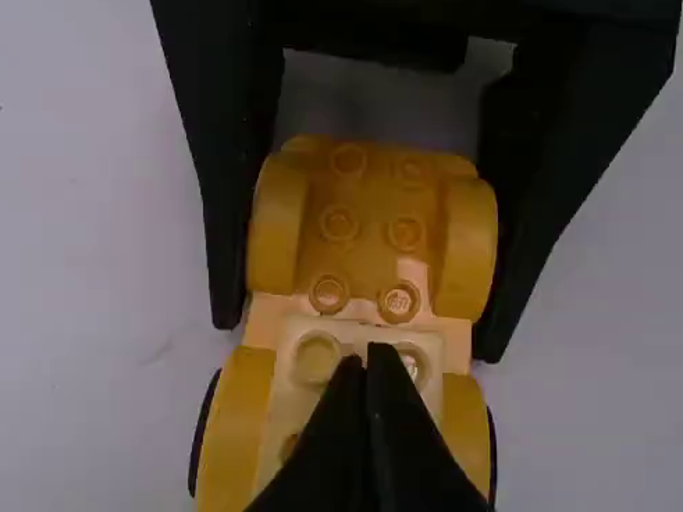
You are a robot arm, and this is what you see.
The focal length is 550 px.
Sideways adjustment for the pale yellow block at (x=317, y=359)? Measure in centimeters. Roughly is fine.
1 centimeter to the left
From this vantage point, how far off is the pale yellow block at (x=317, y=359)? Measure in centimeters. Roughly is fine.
11 centimeters
